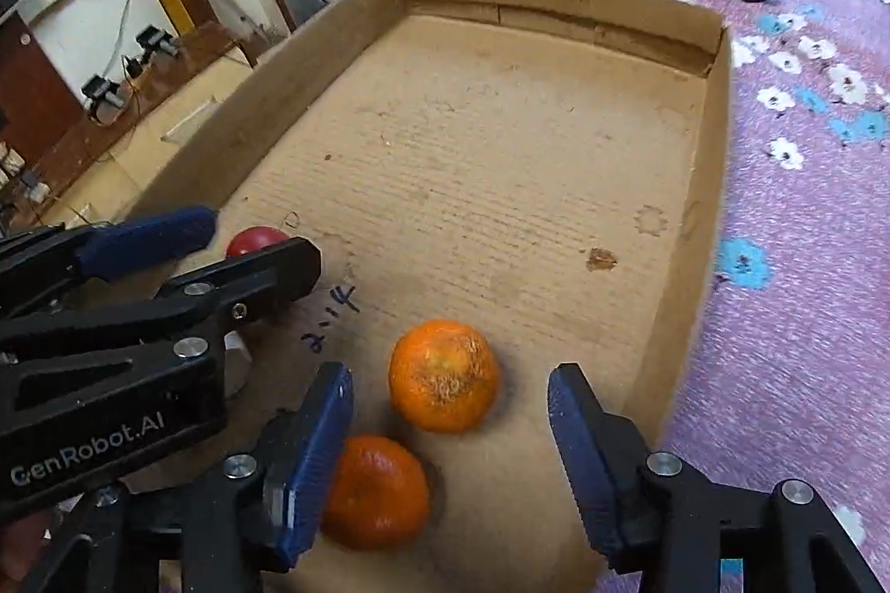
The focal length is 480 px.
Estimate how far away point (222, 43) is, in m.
1.467
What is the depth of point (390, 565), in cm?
12.0
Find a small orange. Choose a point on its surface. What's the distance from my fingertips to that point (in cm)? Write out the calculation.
Where the fingertips would meet: at (450, 382), depth ≈ 12.9 cm
Small orange: at (445, 372), depth ≈ 12.4 cm
Forward = object depth - fingertip depth = 12.4 - 12.9 = -0.5 cm
Right of the fingertips ≈ -0.2 cm
Down from the fingertips ≈ -0.4 cm
Distance = sqrt(forward^2 + right^2 + down^2) = sqrt((-0.5)^2 + (-0.2)^2 + (-0.4)^2) = 0.7 cm
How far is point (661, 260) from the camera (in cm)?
16.5
